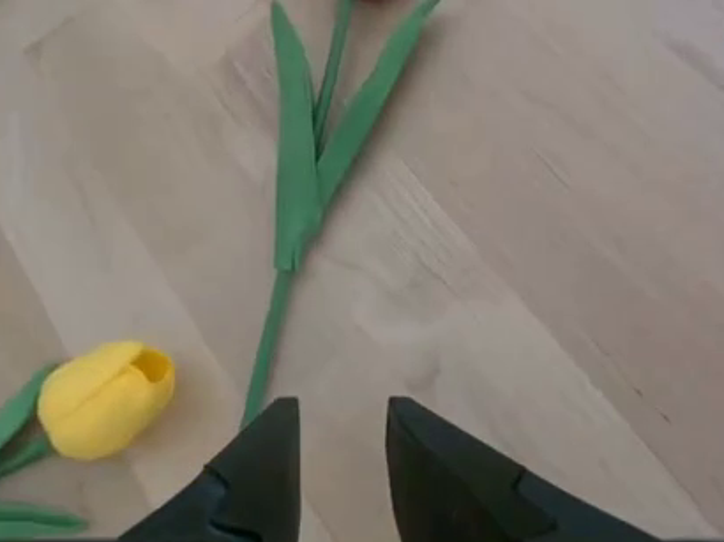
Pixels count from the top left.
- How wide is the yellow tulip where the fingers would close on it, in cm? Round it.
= 3
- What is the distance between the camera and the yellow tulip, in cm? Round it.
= 17
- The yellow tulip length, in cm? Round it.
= 4
